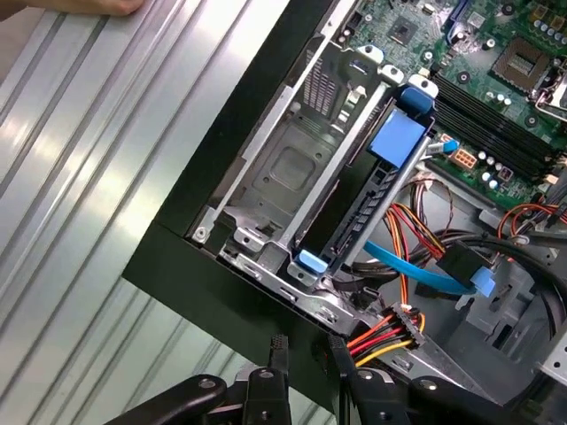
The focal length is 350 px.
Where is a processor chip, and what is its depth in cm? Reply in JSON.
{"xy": [520, 65], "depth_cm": 32.3}
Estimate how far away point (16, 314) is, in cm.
37.1
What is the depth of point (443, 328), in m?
0.347
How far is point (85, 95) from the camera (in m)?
0.357
